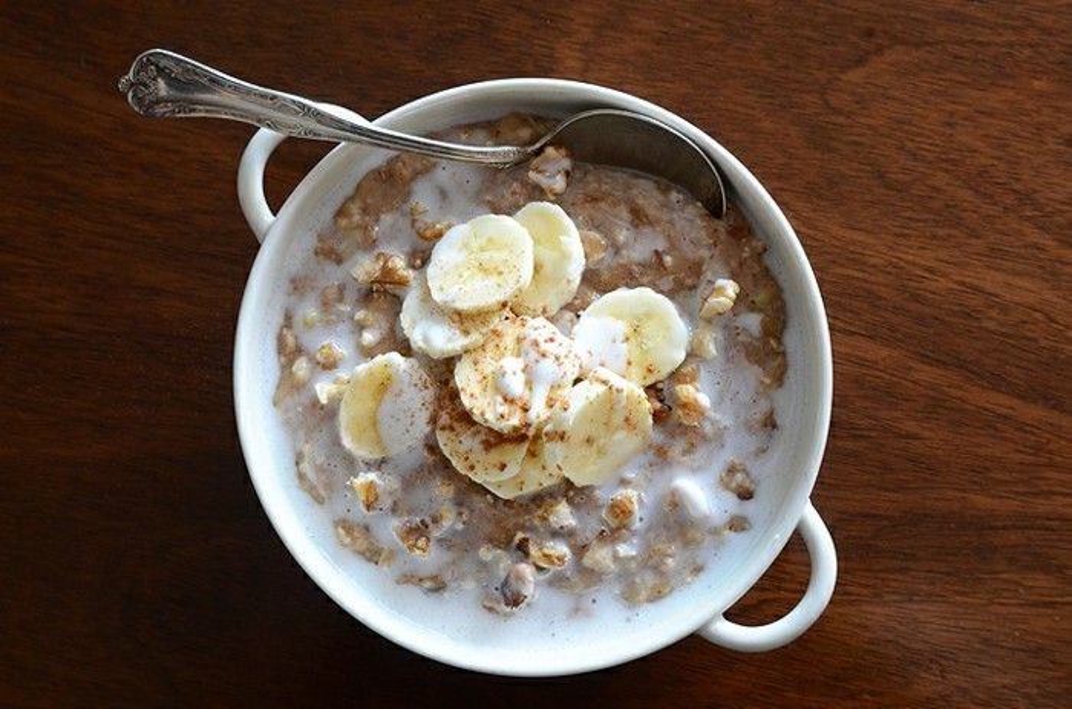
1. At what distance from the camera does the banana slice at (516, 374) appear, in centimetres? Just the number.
47.2
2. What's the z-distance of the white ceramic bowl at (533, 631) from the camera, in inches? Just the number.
19.5
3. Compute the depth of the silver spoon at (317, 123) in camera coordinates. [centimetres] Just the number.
47.0
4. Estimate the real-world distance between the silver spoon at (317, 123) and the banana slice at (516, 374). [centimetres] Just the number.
8.0
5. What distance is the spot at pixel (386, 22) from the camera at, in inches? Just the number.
20.6
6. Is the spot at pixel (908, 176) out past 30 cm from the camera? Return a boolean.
True
